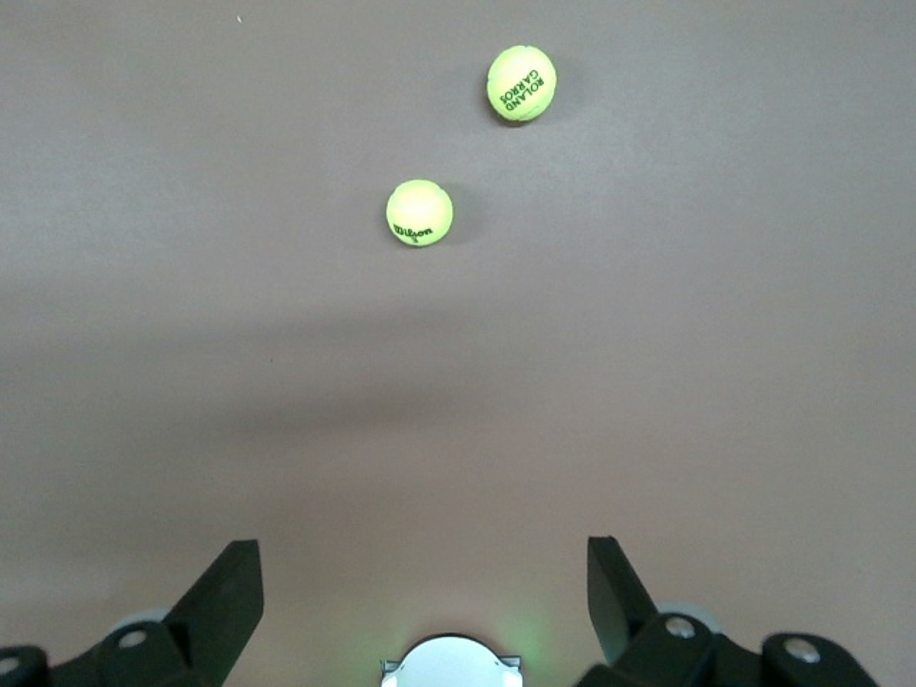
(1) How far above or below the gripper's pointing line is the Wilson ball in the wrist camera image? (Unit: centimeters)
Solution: 14.5 cm up.
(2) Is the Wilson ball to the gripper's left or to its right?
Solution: Left.
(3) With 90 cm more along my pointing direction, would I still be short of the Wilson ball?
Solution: No.
